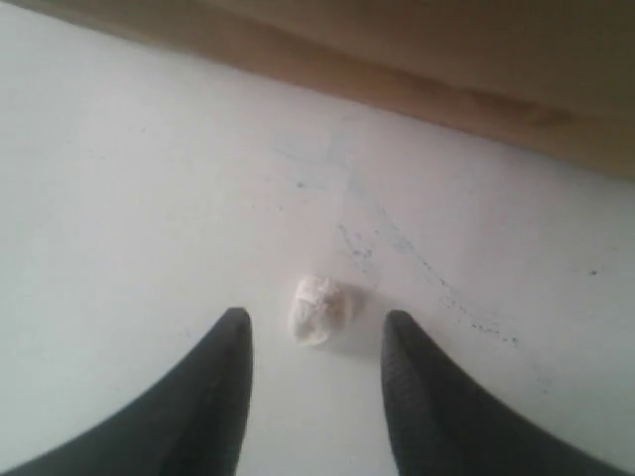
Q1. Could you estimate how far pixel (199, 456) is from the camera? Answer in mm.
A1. 71mm

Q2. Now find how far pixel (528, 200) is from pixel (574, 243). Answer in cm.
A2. 1.9cm

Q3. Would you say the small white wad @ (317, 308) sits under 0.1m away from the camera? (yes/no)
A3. no

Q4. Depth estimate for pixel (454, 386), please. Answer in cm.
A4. 8.3cm

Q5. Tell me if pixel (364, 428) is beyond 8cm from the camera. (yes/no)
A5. yes

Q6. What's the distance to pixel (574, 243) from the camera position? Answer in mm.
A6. 145mm

